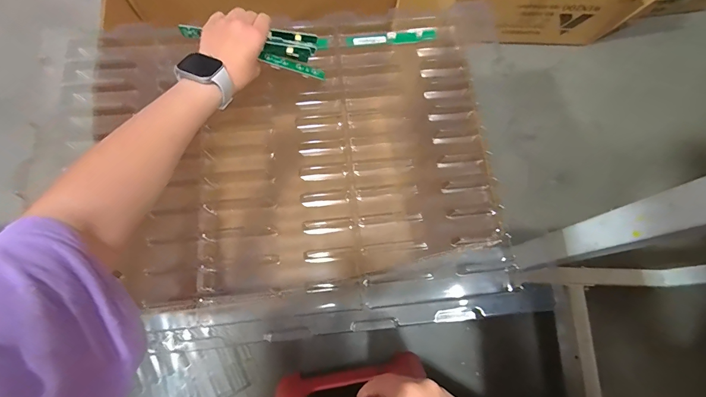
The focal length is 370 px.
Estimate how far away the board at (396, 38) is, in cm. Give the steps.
Opposite edges: (345, 43), (436, 33)
Real size: about 14.1 cm
Apparent size = sqrt((436 - 345)^2 + (43 - 33)^2) = 92 px
Depth = focal length * real size / apparent size = 370 * 14.1 / 92 = 56.7 cm
